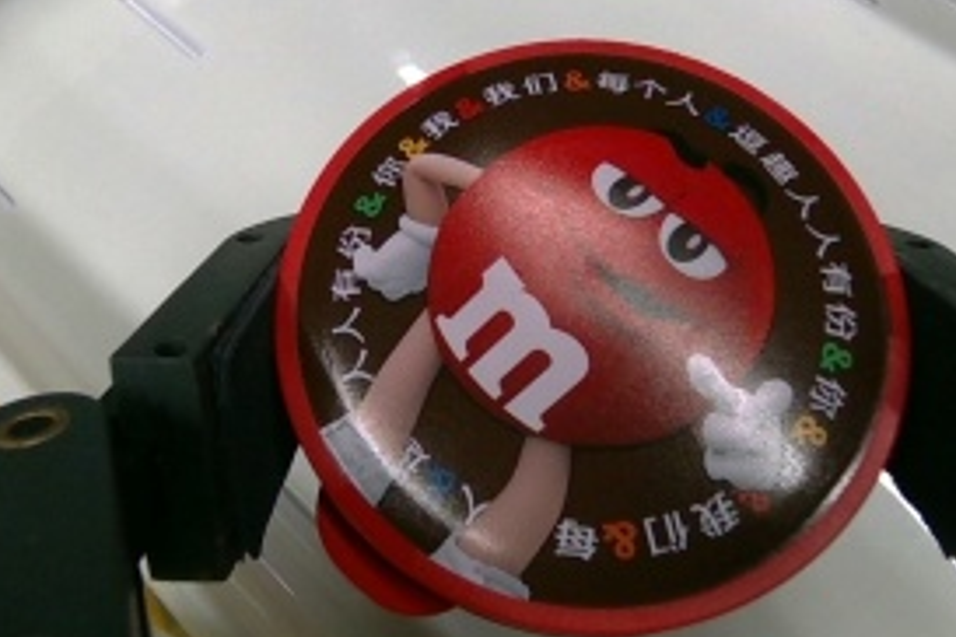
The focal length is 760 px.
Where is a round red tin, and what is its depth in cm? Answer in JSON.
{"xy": [586, 330], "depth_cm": 7.9}
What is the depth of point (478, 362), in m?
0.08
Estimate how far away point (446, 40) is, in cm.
18.6
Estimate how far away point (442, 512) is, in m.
0.07
